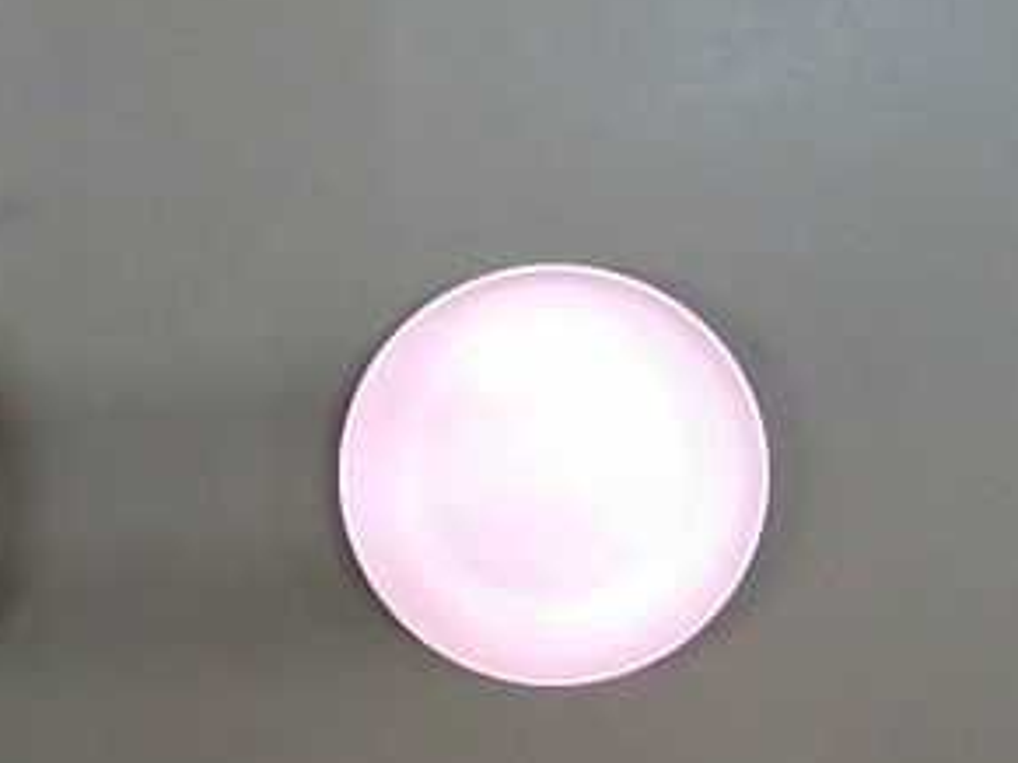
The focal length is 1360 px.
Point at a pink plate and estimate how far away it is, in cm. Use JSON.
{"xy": [554, 449], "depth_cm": 63.0}
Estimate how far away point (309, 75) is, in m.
0.618
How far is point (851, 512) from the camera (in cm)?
64.3
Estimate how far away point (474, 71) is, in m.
0.617
